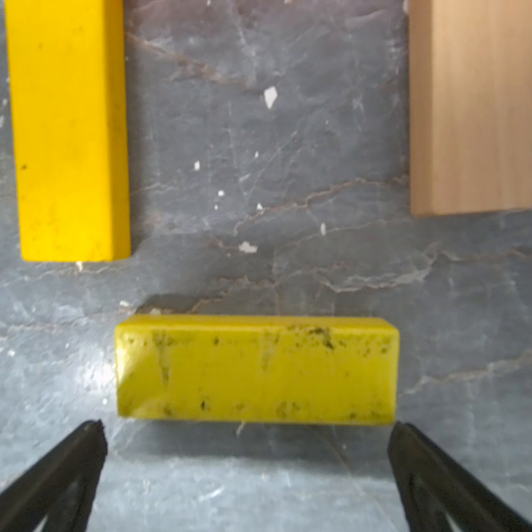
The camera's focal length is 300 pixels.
- What's the lateral misalignment of the yellow bar at (69, 129) relative to the jaws, in centimeters?
- left: 5.5 centimetres
- how far forward along the gripper's pointing direction is the tan bar at (471, 106) relative to the finger tips
[centimeters]
- 3.3 centimetres
- Compute the distance between the fingertips and the loose yellow block at (256, 369). [centimeters]
- 2.2 centimetres
- Along the approach vector, what's the offset from the TCP to the yellow bar at (69, 129), in centimeters?
- 3.4 centimetres
- how much do we translate the arm in the plane perpendicular to the gripper's axis to target the tan bar at (471, 106)
[centimeters]
- right: 6.2 centimetres / up: 8.8 centimetres
- In the hand cam, gripper up or down to aim squarely at the yellow bar at (69, 129)?
- up
